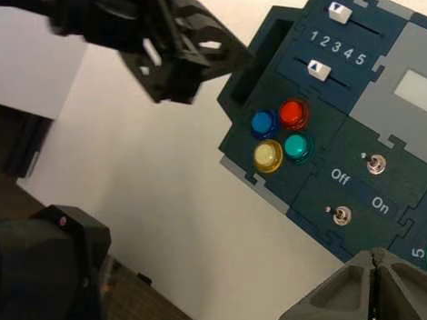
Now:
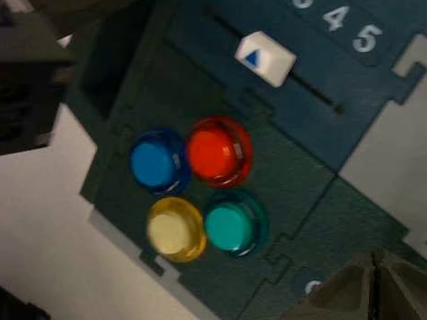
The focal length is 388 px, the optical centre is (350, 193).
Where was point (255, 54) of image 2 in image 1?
[315, 65]
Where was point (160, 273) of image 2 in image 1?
[254, 183]
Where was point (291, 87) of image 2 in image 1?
[328, 82]
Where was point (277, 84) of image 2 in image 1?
[323, 79]
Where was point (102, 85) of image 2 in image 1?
[240, 95]
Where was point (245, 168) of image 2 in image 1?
[306, 119]
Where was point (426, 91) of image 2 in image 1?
[384, 76]
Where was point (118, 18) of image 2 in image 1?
[254, 65]
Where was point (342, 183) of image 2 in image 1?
[350, 119]
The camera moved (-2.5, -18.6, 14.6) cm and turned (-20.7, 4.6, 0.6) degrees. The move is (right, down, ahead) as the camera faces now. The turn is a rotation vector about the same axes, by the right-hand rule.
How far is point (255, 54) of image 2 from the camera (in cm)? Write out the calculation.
Same point in image 1: (315, 65)
Lens distortion: small
Corrected for the turn = (315, 65) rotated by (20.7, -4.6, -0.6) degrees = (269, -123)
Parallax in y = -123 − 54 = -177 px
Pixels from centre = -123 − 193 = -316 px
Depth = (focal length × move down − pixels from centre × move ahead) ÷ parallax = (388 × (-18.6) − (-316) × 14.6) ÷ (-177) = (-7216.8 − (-4613.6)) ÷ (-177) = -2603.2 ÷ (-177) = 14.7 cm
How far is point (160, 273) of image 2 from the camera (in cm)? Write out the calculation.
Same point in image 1: (254, 183)
Lens distortion: small
Corrected for the turn = (254, 183) rotated by (20.7, -4.6, -0.6) degrees = (210, 34)
Parallax in y = 34 − 273 = -239 px
Pixels from centre = 34 − 193 = -159 px
Depth = (focal length × move down − pixels from centre × move ahead) ÷ parallax = (388 × (-18.6) − (-159) × 14.6) ÷ (-239) = (-7216.8 − (-2321.4)) ÷ (-239) = -4895.4 ÷ (-239) = 20.5 cm
